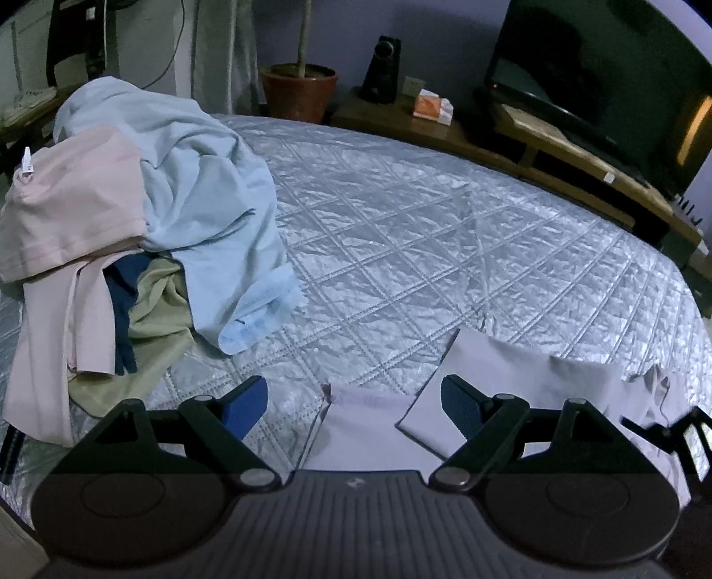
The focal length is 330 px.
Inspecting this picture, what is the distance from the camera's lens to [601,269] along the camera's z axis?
0.41m

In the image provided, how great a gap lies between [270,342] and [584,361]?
322 millimetres

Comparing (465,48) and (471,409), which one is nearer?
(471,409)

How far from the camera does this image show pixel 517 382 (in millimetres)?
275

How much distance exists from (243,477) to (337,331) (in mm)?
222

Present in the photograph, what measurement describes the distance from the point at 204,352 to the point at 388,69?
1074 mm

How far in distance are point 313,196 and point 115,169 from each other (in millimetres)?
236

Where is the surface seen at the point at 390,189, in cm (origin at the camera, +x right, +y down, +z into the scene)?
(4.9, -15.4, 42.3)

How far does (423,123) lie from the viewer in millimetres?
939

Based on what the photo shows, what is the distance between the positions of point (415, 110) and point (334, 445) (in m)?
1.05

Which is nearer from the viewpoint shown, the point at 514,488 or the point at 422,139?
the point at 514,488

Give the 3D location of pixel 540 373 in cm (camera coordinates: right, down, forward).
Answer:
(18.2, 6.4, 28.3)

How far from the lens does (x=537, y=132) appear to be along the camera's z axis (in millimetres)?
780

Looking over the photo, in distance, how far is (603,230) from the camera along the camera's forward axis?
1.577 ft

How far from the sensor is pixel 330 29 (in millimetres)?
954

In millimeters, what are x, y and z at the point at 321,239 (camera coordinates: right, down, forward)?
(-33, -70, 344)

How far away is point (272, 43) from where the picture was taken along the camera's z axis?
3.282 feet

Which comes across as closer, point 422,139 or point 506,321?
point 506,321

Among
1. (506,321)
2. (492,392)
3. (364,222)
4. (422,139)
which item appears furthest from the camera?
(422,139)

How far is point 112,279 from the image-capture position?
0.681 ft

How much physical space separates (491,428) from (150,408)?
235mm

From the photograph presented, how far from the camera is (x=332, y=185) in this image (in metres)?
0.41

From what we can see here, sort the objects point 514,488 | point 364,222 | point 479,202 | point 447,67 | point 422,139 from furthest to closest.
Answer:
point 447,67 > point 422,139 > point 479,202 > point 364,222 > point 514,488
